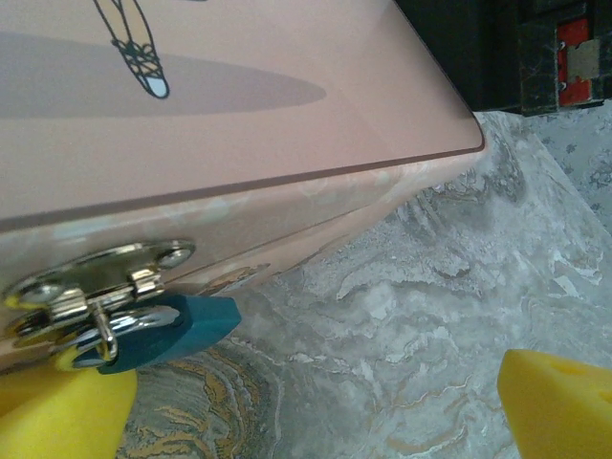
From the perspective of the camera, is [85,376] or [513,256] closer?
[85,376]

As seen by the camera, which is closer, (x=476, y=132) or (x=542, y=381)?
(x=542, y=381)

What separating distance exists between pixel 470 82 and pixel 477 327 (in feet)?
0.482

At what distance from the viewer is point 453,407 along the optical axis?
0.178 meters

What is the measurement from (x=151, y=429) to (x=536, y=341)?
245mm

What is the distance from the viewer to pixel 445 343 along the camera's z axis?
19.7cm

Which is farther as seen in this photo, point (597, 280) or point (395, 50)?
point (597, 280)

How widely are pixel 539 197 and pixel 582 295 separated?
11.0cm

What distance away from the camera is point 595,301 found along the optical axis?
1.124 ft

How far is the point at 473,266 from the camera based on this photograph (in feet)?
0.821

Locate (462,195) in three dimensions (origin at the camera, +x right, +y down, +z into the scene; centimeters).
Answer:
(11.7, -2.7, 28.9)

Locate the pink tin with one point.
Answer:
(239, 143)

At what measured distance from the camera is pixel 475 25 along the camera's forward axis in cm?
12.5

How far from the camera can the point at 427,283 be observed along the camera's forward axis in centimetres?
21.2

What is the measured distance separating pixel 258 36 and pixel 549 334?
285 millimetres

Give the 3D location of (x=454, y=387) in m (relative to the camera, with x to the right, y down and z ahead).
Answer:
(0.072, 0.078, 0.185)

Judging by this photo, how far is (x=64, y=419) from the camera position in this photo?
69 mm

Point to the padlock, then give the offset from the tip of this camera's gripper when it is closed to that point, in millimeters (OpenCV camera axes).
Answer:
(186, 322), offset (-27, -16, -16)

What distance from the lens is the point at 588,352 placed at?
0.939 ft
